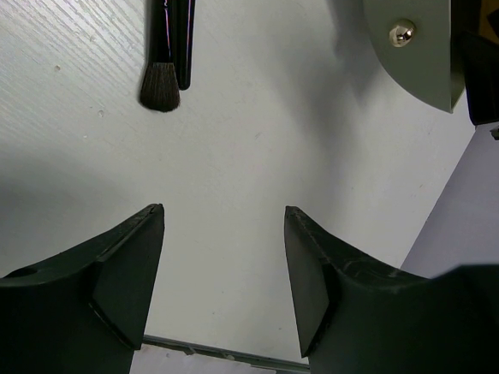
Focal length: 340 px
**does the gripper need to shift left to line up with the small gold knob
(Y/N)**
N

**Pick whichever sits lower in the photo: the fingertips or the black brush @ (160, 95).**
the fingertips

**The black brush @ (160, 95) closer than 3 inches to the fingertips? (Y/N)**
N

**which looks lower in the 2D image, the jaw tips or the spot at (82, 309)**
the spot at (82, 309)

